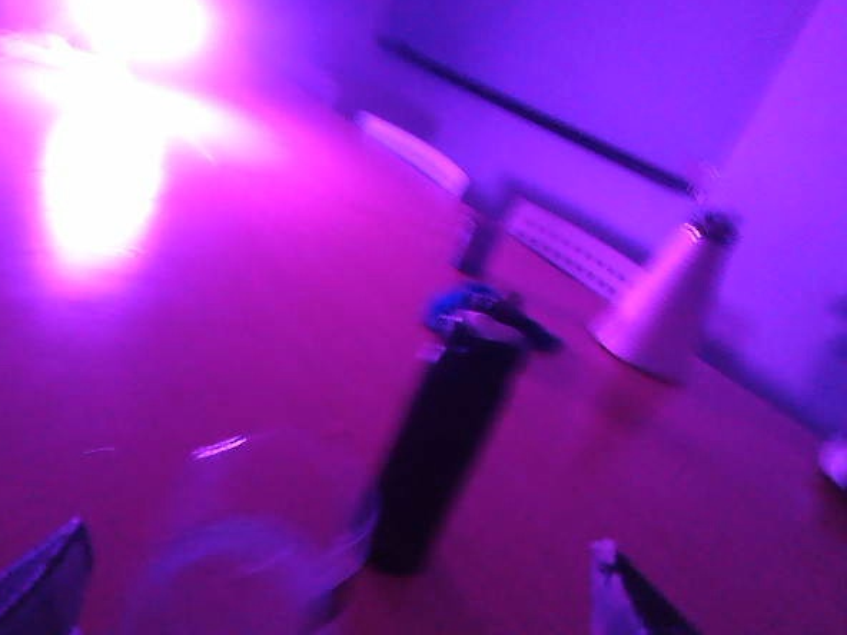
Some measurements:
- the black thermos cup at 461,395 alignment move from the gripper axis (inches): right 2, down 8
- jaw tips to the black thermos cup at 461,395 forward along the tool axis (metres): 0.28
